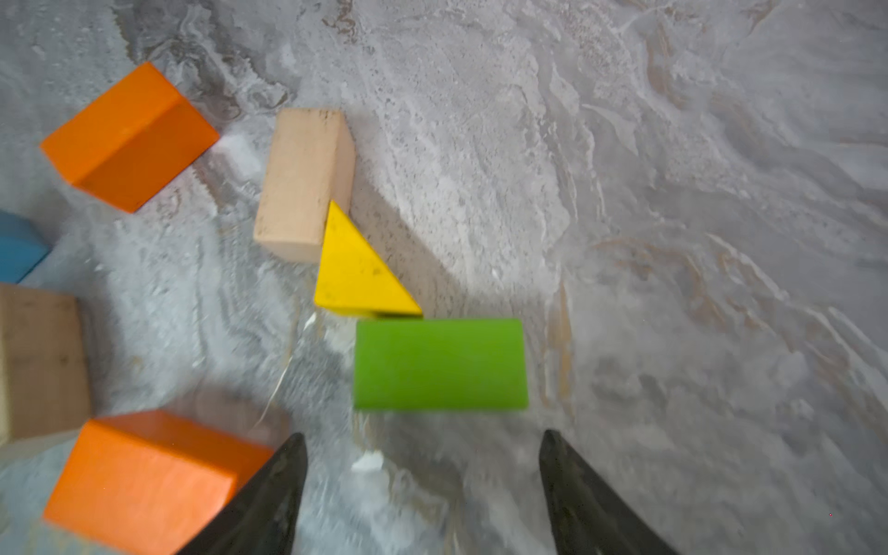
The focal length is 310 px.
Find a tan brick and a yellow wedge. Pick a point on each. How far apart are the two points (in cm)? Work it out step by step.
Tan brick: pixel (303, 182), depth ≈ 12.9 cm
Yellow wedge: pixel (354, 269), depth ≈ 11.9 cm
Gap across the image ≈ 4.1 cm
Depth gap = 12.9 - 11.9 = 1.0 cm
Straight-line distance = √(gap across the image² + depth gap²) = √(4.1² + 1.0²) = 4.2 cm
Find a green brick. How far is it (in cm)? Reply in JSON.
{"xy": [440, 363], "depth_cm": 10.9}
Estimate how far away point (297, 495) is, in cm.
8.8
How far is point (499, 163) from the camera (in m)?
0.161
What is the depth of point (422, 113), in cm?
17.1
